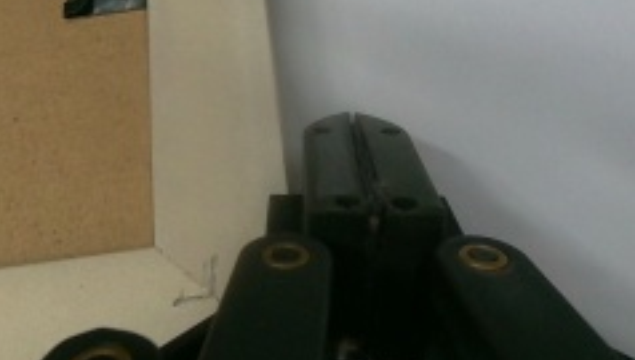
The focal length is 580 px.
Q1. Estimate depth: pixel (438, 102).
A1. Estimated at 12.5 centimeters.

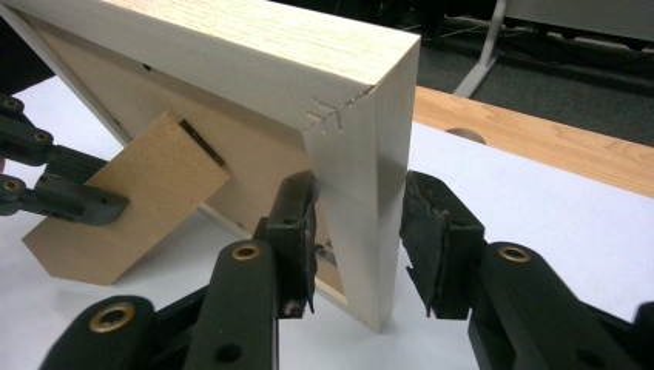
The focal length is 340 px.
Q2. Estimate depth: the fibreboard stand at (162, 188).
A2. Estimated at 20.1 centimeters.

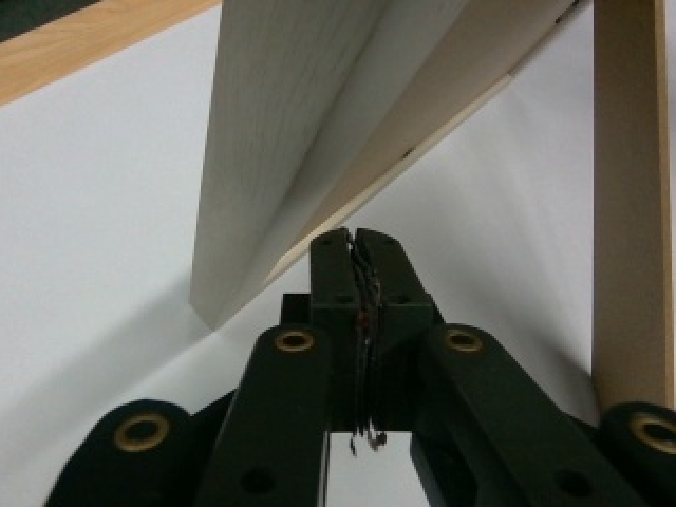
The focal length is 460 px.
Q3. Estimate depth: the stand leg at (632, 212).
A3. Estimated at 15.8 centimeters.

